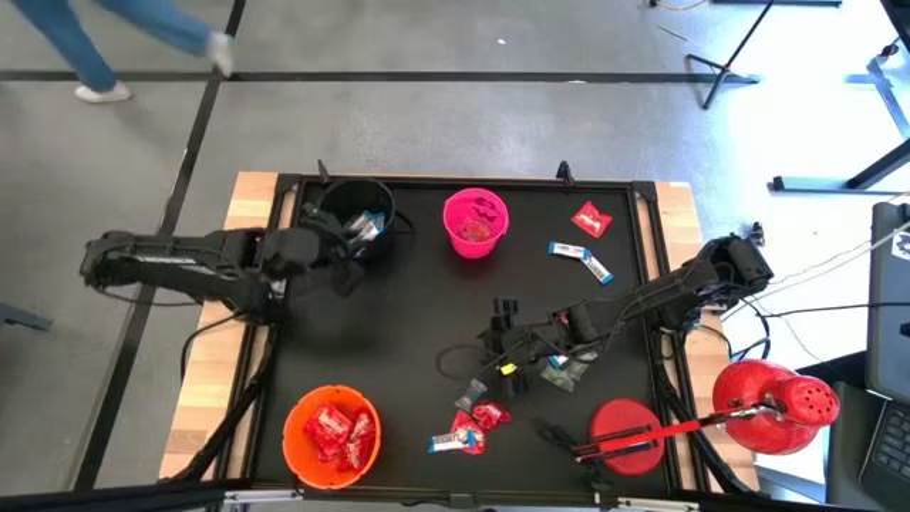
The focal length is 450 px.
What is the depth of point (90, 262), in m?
0.750
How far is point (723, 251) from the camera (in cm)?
69.4
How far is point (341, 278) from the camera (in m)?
0.809
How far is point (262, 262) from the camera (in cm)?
71.8
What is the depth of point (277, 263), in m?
0.714
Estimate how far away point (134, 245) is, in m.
0.717
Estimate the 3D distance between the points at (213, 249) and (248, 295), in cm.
21.4
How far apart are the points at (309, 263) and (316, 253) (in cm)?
2.3
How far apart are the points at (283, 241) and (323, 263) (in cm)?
13.3
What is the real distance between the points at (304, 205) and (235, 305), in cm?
25.4
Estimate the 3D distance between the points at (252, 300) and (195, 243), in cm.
21.7
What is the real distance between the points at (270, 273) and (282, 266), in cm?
5.0
